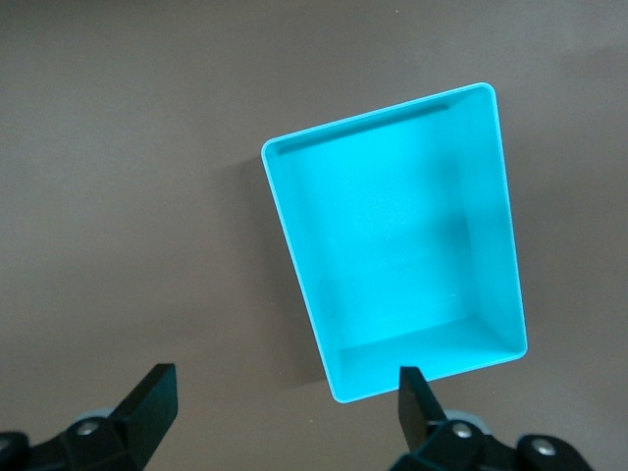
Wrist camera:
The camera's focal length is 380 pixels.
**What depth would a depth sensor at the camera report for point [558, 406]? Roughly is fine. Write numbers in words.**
Fifty-five centimetres

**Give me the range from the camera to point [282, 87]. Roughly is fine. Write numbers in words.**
Forty-five centimetres

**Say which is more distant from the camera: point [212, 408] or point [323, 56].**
Point [212, 408]

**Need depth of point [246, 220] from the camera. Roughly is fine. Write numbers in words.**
Forty-eight centimetres

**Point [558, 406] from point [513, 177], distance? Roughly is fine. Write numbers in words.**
Thirty-five centimetres

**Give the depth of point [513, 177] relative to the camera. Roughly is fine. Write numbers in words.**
Forty-eight centimetres

